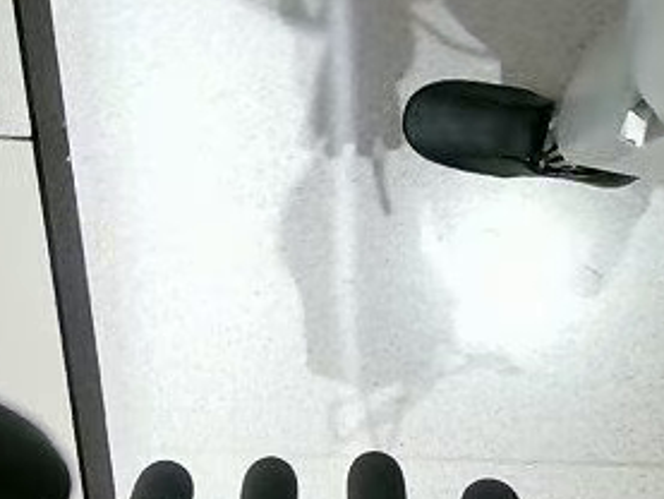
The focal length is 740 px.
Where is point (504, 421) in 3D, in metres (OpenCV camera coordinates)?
(0.148, 0.149, 0.642)

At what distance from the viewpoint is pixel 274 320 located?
2.115 ft

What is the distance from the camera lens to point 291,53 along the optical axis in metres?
0.61

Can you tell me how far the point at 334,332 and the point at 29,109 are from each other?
29.7cm

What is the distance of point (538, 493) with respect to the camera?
25.46 inches

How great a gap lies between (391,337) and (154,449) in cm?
24.0

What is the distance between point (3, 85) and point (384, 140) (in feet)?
0.93

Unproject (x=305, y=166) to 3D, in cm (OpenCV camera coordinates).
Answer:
(-2.2, -6.6, 62.5)

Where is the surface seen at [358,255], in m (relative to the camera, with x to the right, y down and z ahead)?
(0.022, 0.007, 0.633)

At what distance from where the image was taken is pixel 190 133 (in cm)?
62.8

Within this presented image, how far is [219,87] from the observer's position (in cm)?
62.1

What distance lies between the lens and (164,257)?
0.64 metres

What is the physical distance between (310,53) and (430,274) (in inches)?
7.90

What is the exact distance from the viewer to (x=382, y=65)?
2.009 ft

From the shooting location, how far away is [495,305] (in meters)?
0.63

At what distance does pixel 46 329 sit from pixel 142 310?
0.307 feet

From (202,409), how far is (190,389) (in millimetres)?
21

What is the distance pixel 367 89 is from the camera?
0.62 metres
